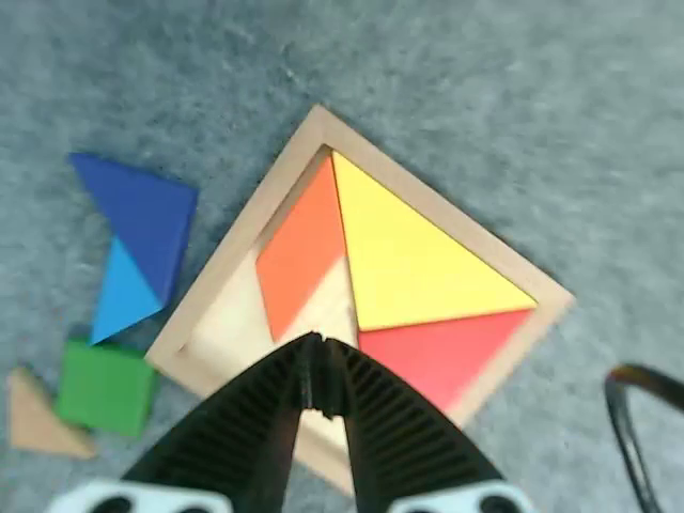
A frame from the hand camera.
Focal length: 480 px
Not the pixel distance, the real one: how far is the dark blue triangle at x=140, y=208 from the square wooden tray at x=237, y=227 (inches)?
I get 1.4 in.
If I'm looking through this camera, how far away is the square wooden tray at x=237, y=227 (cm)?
About 18.2 cm from the camera.
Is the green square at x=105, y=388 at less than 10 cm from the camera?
no
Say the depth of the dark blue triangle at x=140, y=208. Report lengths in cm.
About 18.1 cm from the camera.
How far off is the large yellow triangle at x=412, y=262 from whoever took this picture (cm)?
Maybe 18.1 cm.
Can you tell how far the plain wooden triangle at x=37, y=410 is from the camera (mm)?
201 mm.
